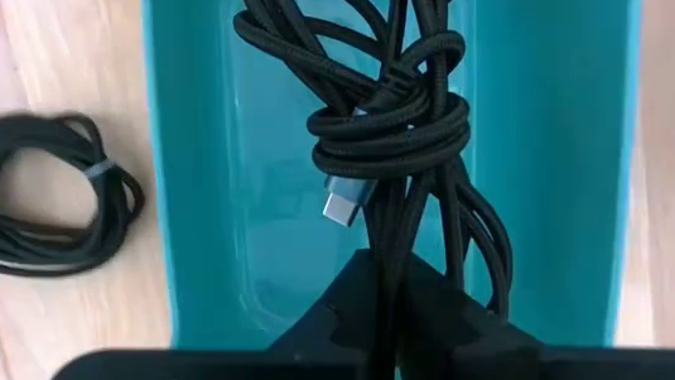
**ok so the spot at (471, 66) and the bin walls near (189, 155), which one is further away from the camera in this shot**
spot at (471, 66)

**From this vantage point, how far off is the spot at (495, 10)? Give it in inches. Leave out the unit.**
6.6

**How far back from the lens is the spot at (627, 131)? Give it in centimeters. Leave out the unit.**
11.5

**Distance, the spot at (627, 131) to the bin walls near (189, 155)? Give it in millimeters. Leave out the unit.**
142

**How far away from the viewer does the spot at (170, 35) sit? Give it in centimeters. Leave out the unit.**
14.0

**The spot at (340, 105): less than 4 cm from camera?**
No

